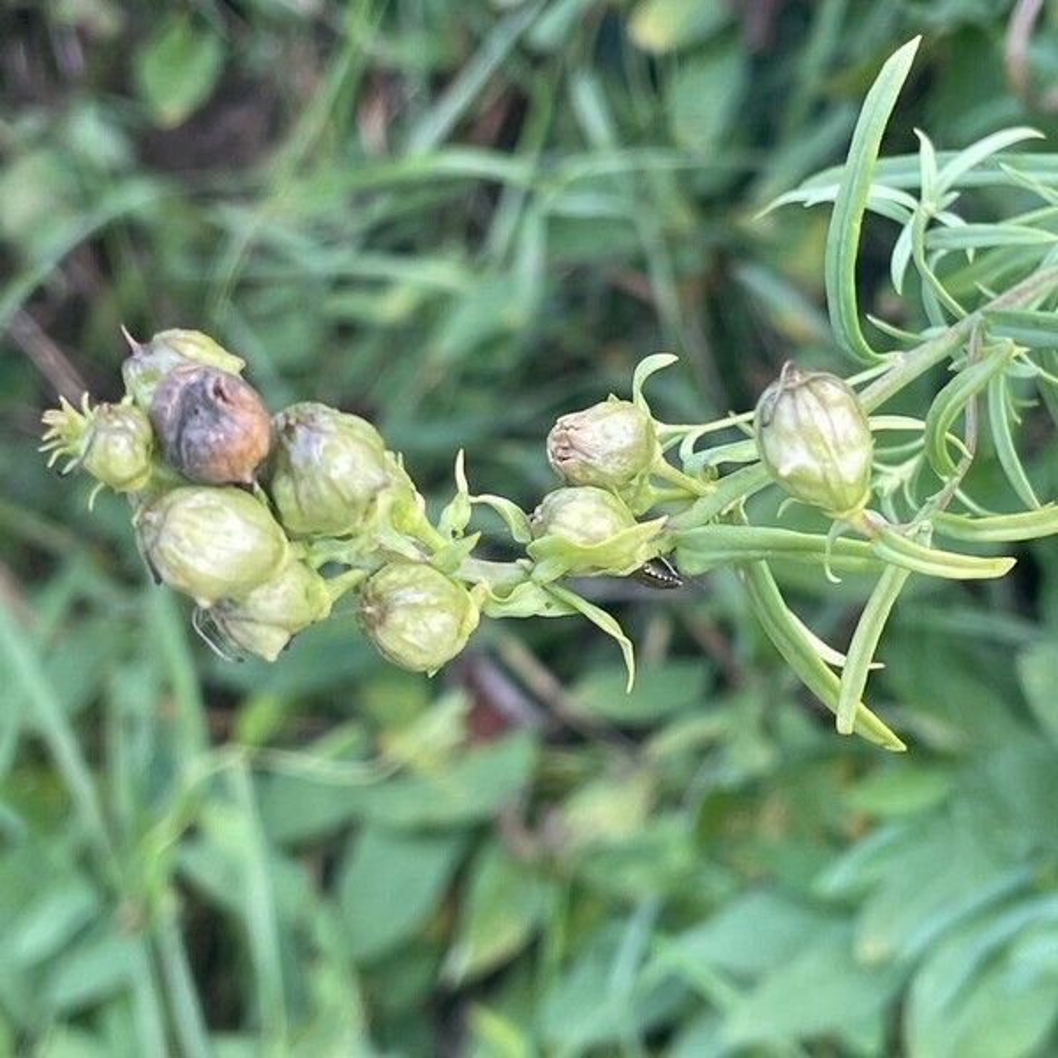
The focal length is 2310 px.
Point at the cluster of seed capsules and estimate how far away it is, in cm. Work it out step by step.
Pixel: (335, 510)
Opposite edges: (44, 447), (653, 558)
Size in the image = √((653 − 44)² + (558 − 447)²) = 619 px
Real size ≈ 3.6 cm
Distance = focal length × real size ÷ size in the image = 2310 × 3.6 ÷ 619 = 13.4 cm
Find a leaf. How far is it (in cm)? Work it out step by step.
Pixel: (857, 203)
Opposite edges: (836, 337), (910, 41)
Size in the image = √((910 − 836)² + (337 − 41)²) = 305 px
Real size ≈ 1.9 cm
Distance = focal length × real size ÷ size in the image = 2310 × 1.9 ÷ 305 = 14.4 cm
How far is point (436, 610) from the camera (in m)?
0.13
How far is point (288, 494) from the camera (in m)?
0.13
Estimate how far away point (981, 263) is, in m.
0.17
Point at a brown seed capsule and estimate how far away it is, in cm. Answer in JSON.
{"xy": [210, 425], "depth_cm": 12.8}
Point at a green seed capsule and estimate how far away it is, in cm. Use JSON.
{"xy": [817, 441], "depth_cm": 13.0}
